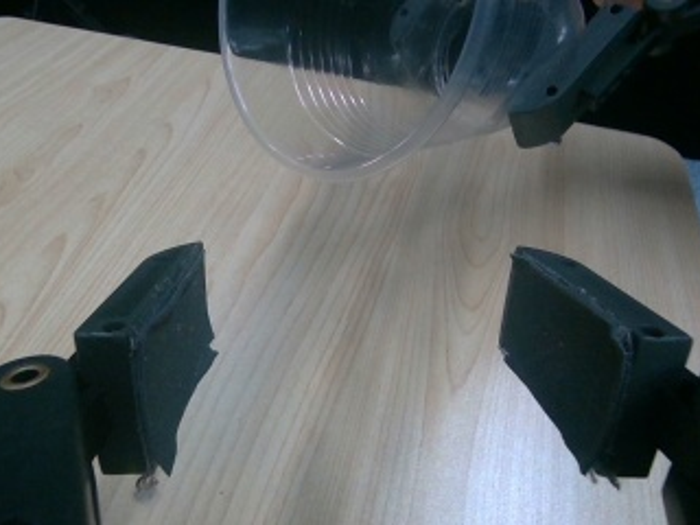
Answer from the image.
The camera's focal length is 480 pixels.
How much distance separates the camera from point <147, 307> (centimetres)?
Approximately 7.3 centimetres

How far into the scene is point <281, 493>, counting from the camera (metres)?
Approximately 0.180 metres

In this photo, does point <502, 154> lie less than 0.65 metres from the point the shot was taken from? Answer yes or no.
Yes

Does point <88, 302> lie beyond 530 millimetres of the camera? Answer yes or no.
No

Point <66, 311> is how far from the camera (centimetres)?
Approximately 22.3 centimetres

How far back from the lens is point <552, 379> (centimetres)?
Approximately 8.6 centimetres

